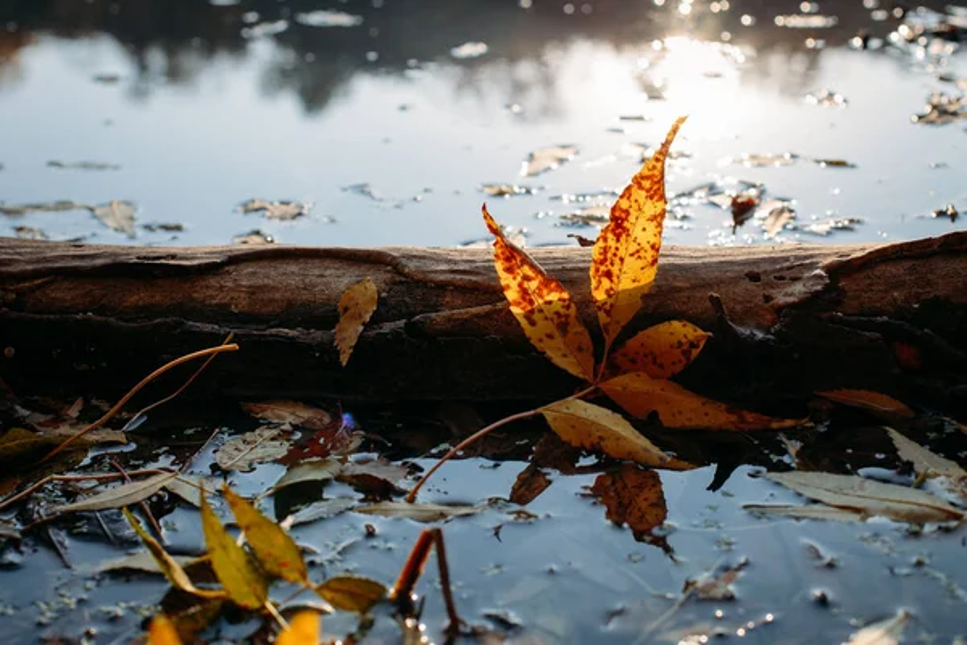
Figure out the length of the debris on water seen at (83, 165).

Approximately 5.6 centimeters.

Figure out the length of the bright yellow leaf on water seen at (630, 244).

Approximately 9.9 centimeters.

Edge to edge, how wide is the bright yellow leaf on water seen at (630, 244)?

About 2.6 centimeters.

